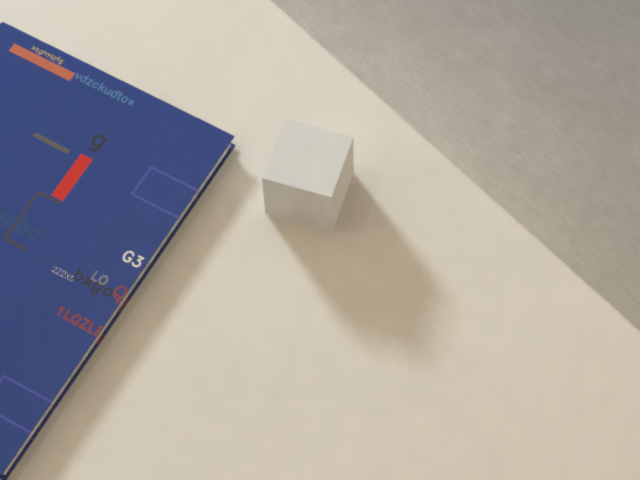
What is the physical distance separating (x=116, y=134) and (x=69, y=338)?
10.6 cm

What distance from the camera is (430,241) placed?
2.921 feet

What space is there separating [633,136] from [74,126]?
1087 millimetres

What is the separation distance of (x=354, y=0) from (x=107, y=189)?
112.7 centimetres

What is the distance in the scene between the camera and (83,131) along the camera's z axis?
0.909 m

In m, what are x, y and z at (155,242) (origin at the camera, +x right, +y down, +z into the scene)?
(-0.075, 0.001, 0.881)

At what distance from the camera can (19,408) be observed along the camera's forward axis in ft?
2.771

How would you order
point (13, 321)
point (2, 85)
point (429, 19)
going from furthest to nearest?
point (429, 19) > point (2, 85) > point (13, 321)

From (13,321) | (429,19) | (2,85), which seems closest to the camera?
(13,321)

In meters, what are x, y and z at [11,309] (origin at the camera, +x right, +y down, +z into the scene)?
(-0.138, 0.031, 0.867)

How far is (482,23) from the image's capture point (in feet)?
6.481

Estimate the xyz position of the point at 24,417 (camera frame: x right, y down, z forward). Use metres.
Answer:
(-0.128, 0.077, 0.843)

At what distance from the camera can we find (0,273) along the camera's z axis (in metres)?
0.875

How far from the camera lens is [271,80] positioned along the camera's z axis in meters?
0.932

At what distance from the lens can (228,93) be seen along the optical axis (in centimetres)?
92.9

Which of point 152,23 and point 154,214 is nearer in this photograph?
point 154,214

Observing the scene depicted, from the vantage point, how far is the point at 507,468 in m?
0.839

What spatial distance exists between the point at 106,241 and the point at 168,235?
0.029 metres

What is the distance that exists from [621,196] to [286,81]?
0.997m

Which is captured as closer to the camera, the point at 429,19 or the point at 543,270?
the point at 543,270

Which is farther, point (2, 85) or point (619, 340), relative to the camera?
point (2, 85)

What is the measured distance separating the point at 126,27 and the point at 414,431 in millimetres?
252

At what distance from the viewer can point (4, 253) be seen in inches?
34.65
